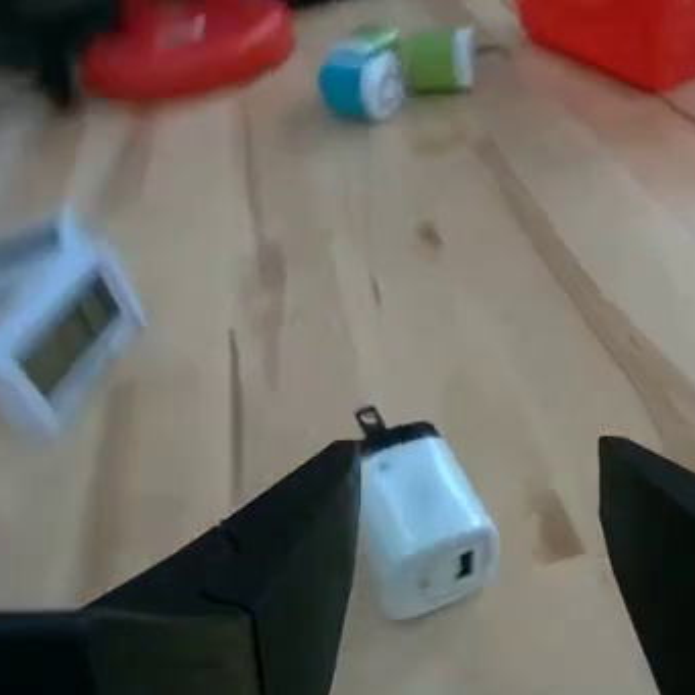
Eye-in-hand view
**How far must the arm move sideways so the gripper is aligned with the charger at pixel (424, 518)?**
Left by 1.2 cm.

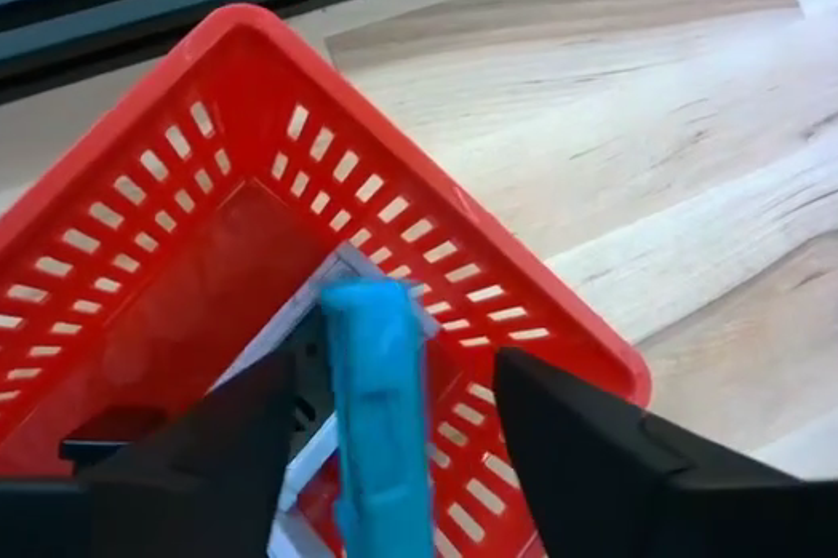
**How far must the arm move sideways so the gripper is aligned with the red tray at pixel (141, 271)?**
Left by 6.5 cm.

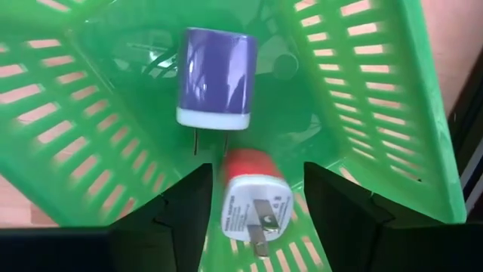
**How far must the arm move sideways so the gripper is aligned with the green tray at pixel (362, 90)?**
Right by 3.9 cm.

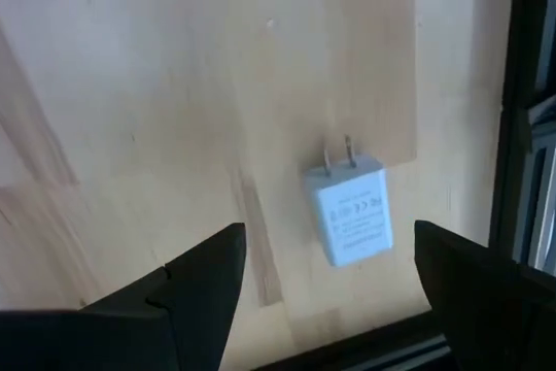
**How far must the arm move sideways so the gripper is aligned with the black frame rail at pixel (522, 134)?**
Right by 10.2 cm.

